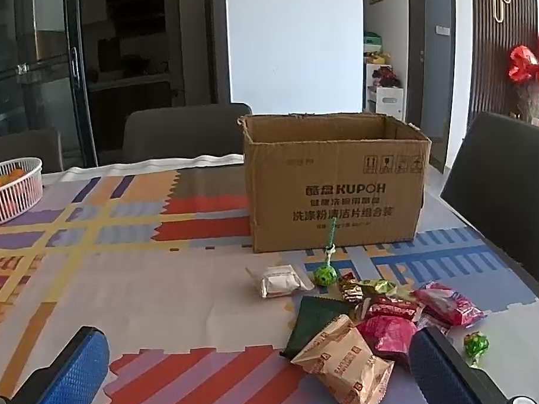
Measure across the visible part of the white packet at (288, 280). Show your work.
Physical size ≈ 6.1 cm
Edges: (254, 283), (308, 279)
Size in the image = √((308 − 254)² + (283 − 279)²) = 54 px
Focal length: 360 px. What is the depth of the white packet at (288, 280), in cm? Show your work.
Distance from the camera = focal length × physical size ÷ size in the image = 360 × 6.1 ÷ 54 = 40.7 cm
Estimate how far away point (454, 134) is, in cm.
254.2
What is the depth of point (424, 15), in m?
2.946
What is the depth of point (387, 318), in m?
0.301
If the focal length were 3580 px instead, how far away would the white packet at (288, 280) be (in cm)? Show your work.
Distance from the camera = focal length × physical size ÷ size in the image = 3580 × 6.1 ÷ 54 = 404.4 cm
